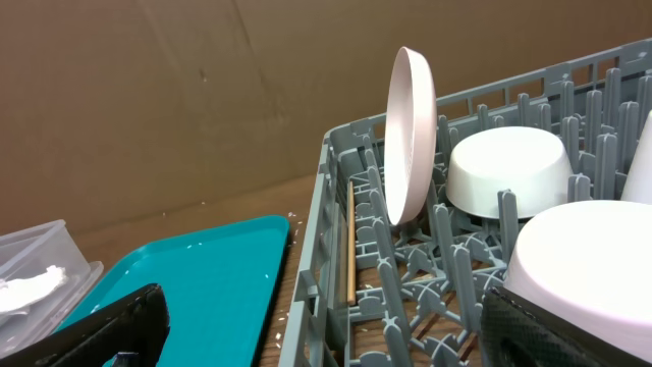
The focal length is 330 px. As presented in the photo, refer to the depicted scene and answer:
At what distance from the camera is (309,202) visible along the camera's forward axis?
55.5cm

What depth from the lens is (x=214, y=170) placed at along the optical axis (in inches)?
26.04

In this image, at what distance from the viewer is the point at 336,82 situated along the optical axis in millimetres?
567

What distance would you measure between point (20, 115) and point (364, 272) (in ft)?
2.383

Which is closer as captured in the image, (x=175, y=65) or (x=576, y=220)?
(x=576, y=220)

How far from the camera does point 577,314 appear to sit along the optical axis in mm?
166

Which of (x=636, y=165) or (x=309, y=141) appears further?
(x=309, y=141)

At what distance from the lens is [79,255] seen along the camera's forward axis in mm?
541

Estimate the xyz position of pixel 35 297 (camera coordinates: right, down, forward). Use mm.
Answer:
(-441, 176, 501)

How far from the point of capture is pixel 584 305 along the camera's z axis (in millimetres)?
164

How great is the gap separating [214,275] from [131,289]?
5.52 inches

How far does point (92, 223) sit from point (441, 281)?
2.552ft

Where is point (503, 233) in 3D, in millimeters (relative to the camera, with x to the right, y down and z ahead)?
(152, 44, 277)

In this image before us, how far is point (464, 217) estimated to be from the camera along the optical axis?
35.3 centimetres

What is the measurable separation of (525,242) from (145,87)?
62.8cm

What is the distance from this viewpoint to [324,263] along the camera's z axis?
290 millimetres

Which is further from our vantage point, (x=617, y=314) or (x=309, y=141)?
(x=309, y=141)
